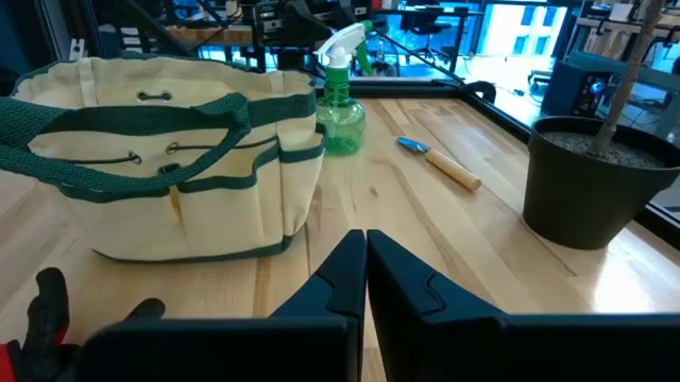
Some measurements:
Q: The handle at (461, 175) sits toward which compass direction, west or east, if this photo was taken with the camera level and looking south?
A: West
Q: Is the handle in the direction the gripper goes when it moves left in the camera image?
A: No
